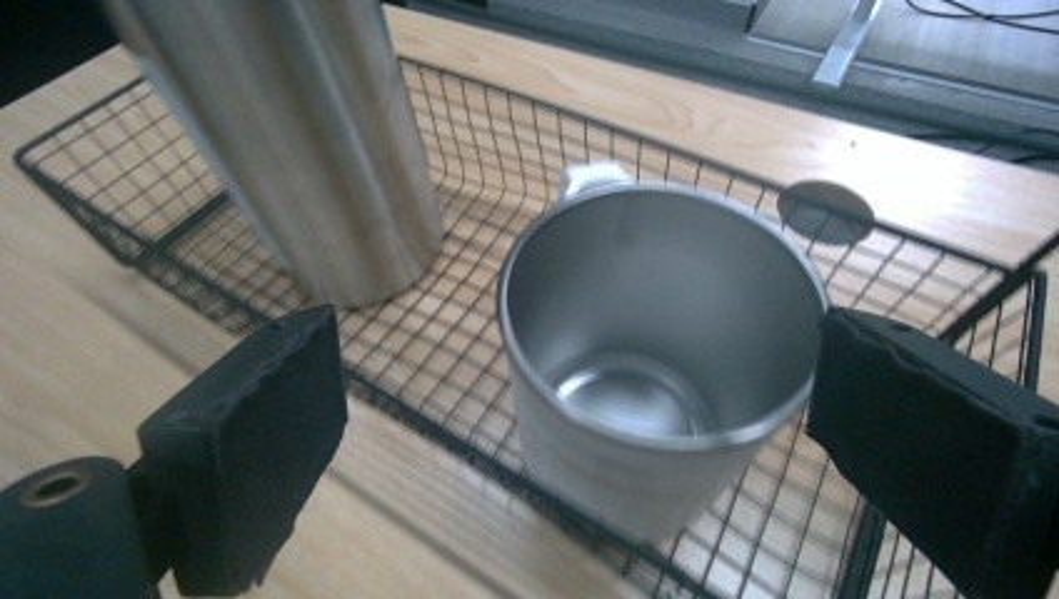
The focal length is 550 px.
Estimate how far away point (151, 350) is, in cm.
26.7
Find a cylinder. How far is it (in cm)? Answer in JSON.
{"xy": [273, 73], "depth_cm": 17.4}
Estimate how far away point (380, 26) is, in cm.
20.2
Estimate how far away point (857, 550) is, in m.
0.193
